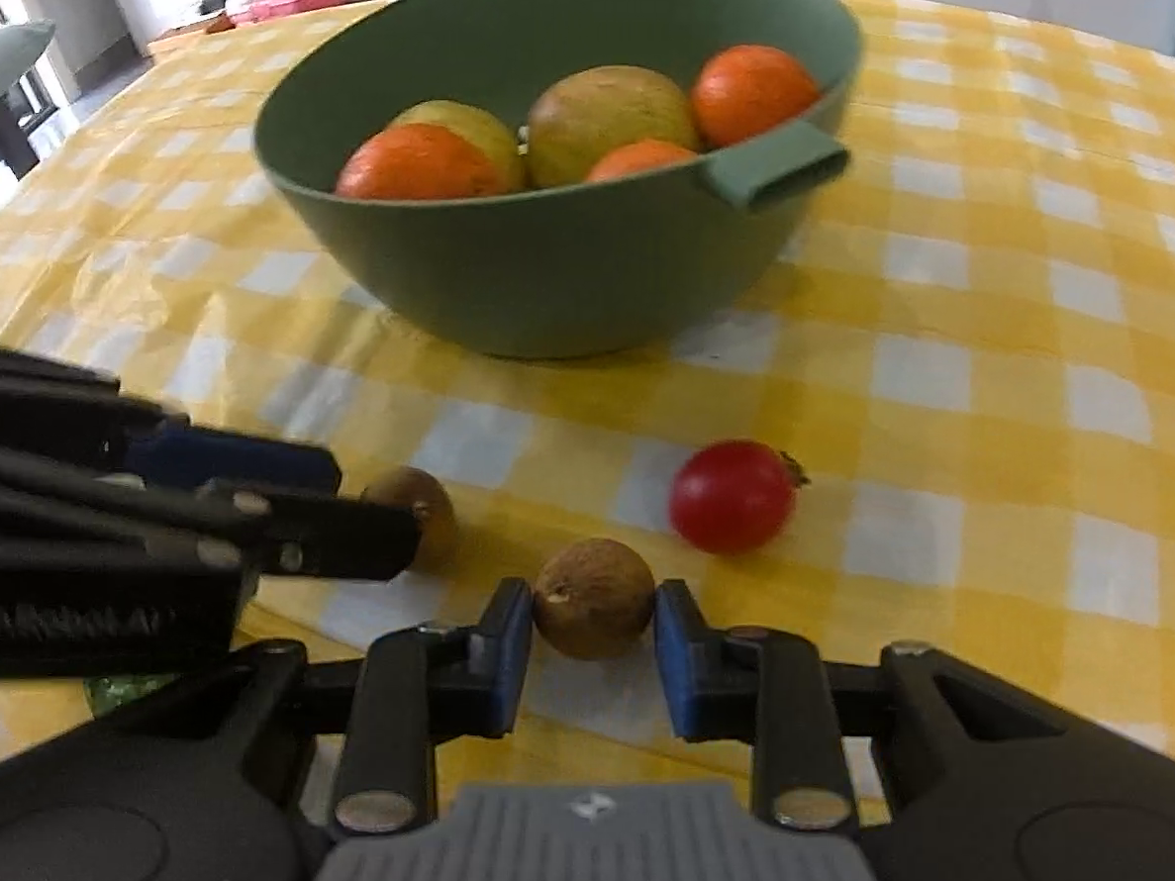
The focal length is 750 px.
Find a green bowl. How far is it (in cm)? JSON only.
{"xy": [575, 270], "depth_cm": 17.4}
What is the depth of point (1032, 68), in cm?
32.9
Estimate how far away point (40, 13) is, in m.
1.701
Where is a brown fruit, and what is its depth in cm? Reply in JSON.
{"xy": [597, 587], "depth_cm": 14.0}
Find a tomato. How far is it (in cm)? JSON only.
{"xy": [734, 489], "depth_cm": 17.2}
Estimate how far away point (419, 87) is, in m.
0.279
